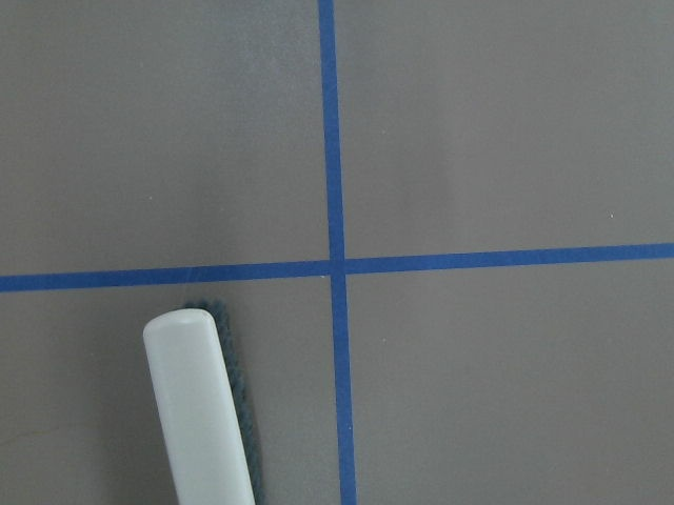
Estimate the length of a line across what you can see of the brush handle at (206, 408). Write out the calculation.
Real span ≈ 3.8 cm
Endpoints: (160, 419), (233, 403)
Span in pixels = sqrt((233 - 160)^2 + (419 - 403)^2) = 75 px
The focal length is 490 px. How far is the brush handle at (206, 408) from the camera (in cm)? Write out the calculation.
Depth = focal length * real span / span in pixels = 490 * 3.8 / 75 = 24.8 cm
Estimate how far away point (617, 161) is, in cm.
32.2
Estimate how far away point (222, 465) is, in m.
0.251
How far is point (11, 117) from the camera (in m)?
0.298
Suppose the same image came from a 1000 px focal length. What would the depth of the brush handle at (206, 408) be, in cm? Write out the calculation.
Depth = focal length * real span / span in pixels = 1000 * 3.8 / 75 = 50.7 cm
